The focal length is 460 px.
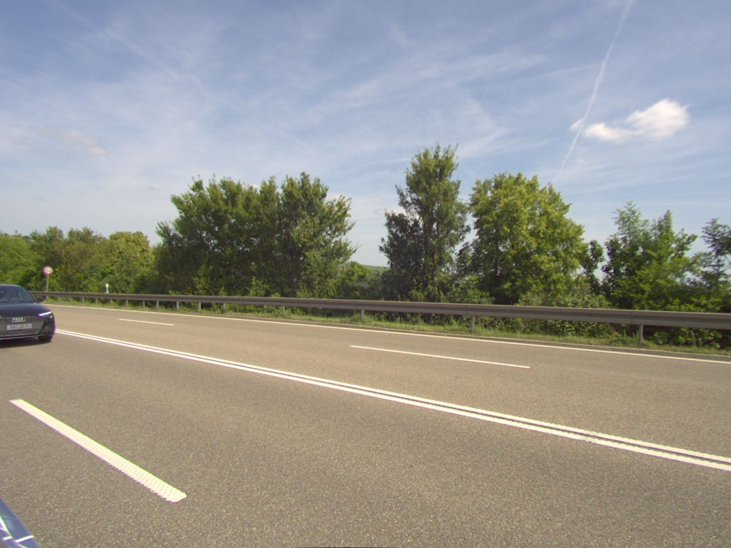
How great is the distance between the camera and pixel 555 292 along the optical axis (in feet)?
54.3

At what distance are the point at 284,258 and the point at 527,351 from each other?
15474mm

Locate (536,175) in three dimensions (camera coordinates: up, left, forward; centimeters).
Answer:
(341, -606, 1640)

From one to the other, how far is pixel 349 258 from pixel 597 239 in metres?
11.6

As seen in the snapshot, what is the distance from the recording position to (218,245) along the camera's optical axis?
25.7 m

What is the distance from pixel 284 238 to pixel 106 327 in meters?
9.68

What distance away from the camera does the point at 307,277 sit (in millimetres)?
21629

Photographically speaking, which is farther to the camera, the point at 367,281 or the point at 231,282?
the point at 231,282

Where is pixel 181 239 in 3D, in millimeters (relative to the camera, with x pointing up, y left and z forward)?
(2122, 11488, 28025)

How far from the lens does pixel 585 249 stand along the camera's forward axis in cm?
1701

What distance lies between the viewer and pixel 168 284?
87.3 feet

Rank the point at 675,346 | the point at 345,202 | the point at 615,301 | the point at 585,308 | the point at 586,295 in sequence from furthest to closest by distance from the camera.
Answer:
the point at 345,202, the point at 586,295, the point at 615,301, the point at 585,308, the point at 675,346

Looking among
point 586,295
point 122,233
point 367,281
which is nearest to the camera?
point 586,295

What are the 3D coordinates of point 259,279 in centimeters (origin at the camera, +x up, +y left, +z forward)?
(-30, 568, 2407)

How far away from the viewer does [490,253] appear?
54.7ft

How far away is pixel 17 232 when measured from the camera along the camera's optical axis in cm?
5416

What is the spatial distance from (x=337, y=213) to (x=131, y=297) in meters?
13.1

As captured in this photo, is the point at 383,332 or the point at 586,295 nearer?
the point at 383,332

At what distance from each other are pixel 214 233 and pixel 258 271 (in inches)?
157

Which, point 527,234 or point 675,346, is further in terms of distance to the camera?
point 527,234

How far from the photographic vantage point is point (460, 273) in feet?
60.2

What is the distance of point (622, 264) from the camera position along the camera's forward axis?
1348cm

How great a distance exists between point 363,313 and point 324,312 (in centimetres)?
476
